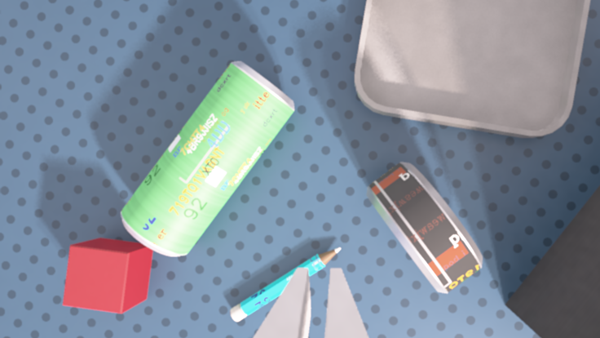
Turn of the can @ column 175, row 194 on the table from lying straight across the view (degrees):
53
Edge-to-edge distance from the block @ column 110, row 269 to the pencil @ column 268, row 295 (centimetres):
6.5
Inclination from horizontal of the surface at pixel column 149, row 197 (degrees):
23
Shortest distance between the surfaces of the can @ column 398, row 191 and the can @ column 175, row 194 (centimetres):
7.3
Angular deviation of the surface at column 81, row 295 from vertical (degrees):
90
